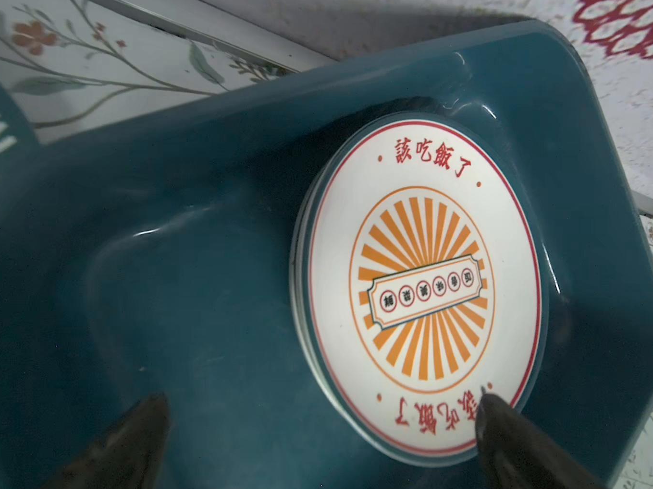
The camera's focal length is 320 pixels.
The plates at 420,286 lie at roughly 19 cm from the camera.
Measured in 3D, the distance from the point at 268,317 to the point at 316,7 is 19 cm.
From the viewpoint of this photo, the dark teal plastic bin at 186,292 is 16 cm away.
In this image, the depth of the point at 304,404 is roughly 19 cm.
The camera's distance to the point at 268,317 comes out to 18 cm.
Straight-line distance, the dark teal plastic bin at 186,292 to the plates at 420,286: 13 cm.
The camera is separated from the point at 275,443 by 18 cm.
